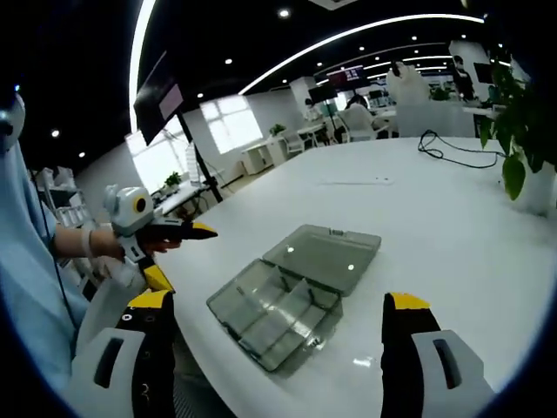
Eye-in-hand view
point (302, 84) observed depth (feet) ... 15.5
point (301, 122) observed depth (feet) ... 19.6
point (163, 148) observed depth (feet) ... 12.5
